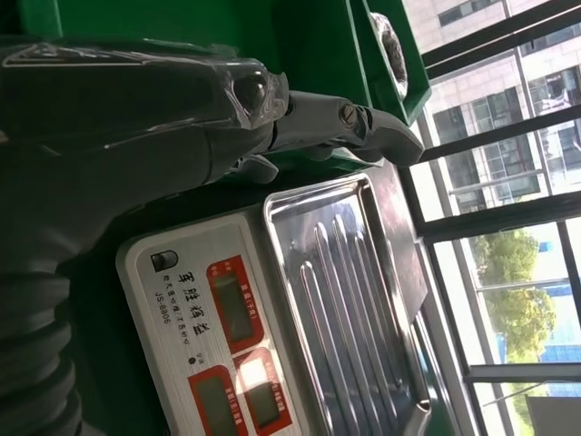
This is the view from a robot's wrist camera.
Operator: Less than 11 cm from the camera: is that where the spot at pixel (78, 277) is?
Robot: No.
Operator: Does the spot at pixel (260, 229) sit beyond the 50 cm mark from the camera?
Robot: No.
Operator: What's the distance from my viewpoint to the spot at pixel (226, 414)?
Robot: 28.1 cm.
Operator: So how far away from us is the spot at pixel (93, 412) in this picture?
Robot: 26.8 cm.
